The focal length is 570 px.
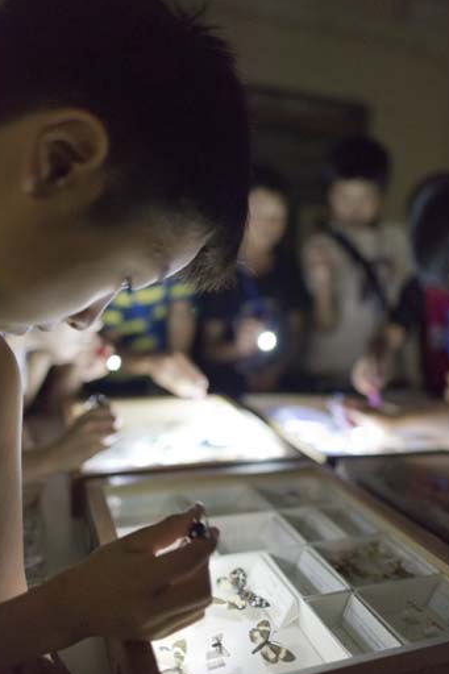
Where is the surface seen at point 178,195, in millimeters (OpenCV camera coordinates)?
(-39, -118, 473)

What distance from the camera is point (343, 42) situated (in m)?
2.49

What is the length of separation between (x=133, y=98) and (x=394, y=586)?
0.60 meters

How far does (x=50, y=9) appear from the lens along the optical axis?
451 mm

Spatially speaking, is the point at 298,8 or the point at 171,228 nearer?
the point at 171,228

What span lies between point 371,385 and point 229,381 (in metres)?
0.40

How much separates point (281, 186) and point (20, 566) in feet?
4.39

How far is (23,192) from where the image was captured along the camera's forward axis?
0.44 meters

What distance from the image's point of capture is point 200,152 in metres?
0.47

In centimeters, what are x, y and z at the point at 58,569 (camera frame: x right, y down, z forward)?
(-20, 28, 70)

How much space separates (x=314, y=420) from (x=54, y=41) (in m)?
1.02

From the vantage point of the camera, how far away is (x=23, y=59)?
45 centimetres

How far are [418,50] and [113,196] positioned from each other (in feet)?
8.77

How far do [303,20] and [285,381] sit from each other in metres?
1.57

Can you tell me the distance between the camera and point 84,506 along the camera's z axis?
0.86 meters

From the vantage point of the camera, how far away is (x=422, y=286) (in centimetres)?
181

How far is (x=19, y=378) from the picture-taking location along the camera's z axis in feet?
2.15

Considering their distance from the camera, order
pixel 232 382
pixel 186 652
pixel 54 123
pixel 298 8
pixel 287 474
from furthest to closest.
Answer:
pixel 298 8
pixel 232 382
pixel 287 474
pixel 186 652
pixel 54 123

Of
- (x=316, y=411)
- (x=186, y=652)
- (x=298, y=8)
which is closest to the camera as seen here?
(x=186, y=652)

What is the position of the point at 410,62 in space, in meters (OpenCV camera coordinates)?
(0.87, -1.28, 2.63)

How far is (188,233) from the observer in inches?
20.0

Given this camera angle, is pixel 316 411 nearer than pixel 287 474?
No

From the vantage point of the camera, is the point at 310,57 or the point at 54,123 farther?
the point at 310,57
